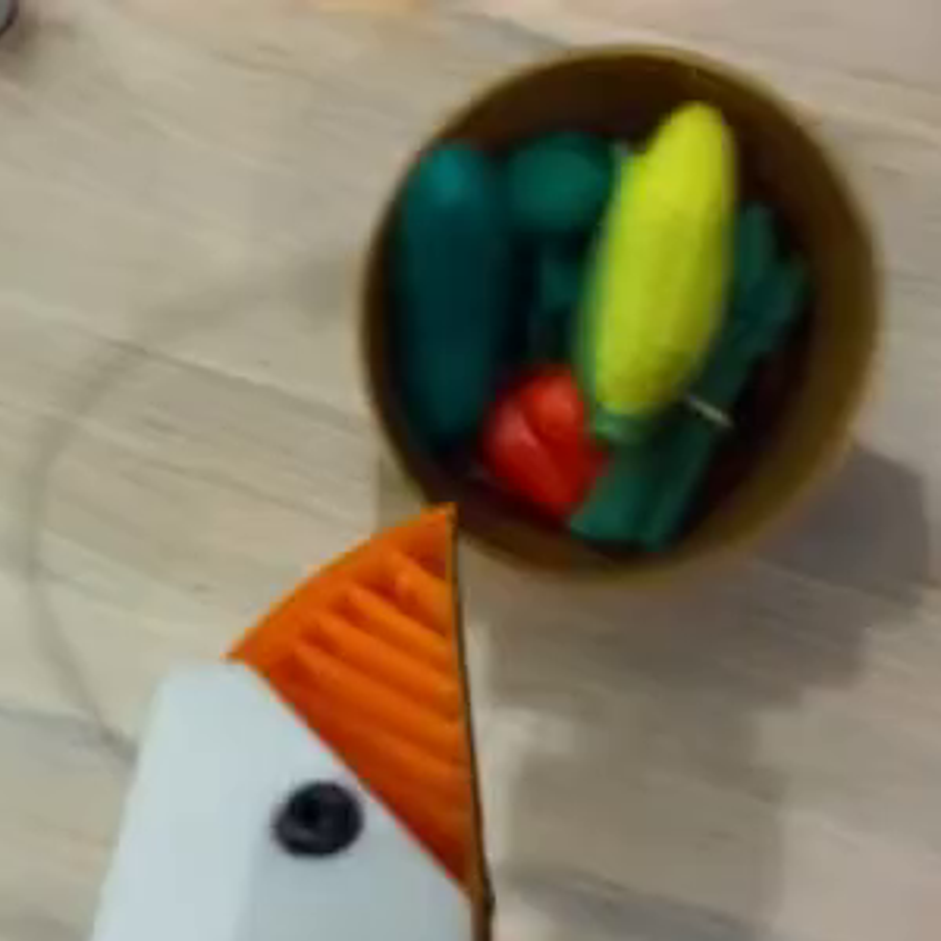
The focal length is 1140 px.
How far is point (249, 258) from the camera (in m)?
0.419
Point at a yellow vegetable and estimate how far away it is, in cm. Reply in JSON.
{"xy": [653, 302], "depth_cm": 31.9}
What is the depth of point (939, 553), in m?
0.401
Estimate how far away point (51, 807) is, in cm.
41.9
